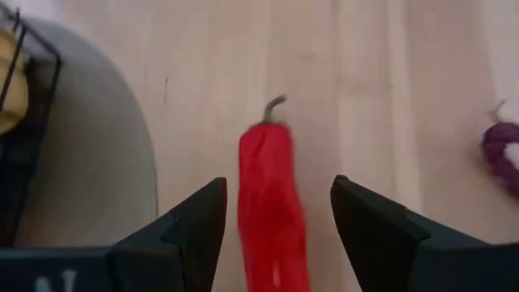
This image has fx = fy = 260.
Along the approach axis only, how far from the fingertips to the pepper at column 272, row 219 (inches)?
0.3 in ahead.
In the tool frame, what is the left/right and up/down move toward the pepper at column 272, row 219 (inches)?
0.2 in to the left and 0.8 in down should do it.
